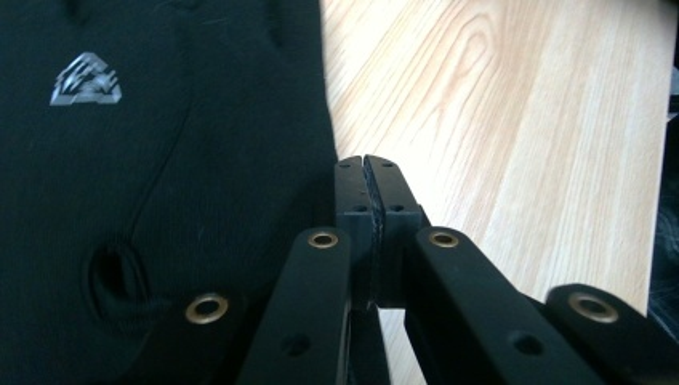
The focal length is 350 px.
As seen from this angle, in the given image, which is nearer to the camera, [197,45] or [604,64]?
[197,45]

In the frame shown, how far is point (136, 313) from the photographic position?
0.087 m

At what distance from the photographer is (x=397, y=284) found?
0.292 feet

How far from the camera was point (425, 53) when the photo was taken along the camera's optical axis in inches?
6.38

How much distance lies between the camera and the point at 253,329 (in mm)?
61

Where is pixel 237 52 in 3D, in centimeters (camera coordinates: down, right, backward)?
(-5.1, -3.7, -12.5)

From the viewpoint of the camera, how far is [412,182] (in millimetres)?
139

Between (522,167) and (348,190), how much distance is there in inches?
4.02

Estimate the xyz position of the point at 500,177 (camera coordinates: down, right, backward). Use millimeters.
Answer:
(-7, 70, -152)

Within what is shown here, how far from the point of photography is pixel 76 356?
8.2cm

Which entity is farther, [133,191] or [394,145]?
[394,145]

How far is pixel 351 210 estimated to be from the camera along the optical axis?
0.280ft

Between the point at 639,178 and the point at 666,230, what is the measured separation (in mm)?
27

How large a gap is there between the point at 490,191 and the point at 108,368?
5.63 inches

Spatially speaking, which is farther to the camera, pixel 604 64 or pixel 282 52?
pixel 604 64

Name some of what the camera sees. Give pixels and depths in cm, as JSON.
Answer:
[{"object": "silver three-cornered logo", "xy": [87, 79], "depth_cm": 10.2}]

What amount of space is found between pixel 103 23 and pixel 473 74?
0.151m

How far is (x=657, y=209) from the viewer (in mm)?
172
